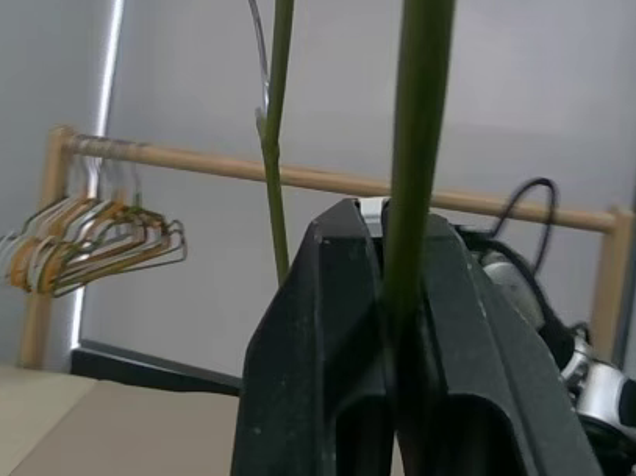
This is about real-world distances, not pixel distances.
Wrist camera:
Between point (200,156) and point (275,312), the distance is 76.9 cm.
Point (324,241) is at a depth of 7.6 cm.
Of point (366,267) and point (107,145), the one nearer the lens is point (366,267).
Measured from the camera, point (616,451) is 43.6 cm away.
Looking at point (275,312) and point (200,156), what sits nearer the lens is point (275,312).
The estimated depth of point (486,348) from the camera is 6.3 cm.
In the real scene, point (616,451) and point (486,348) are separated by 43.9 cm, point to point.
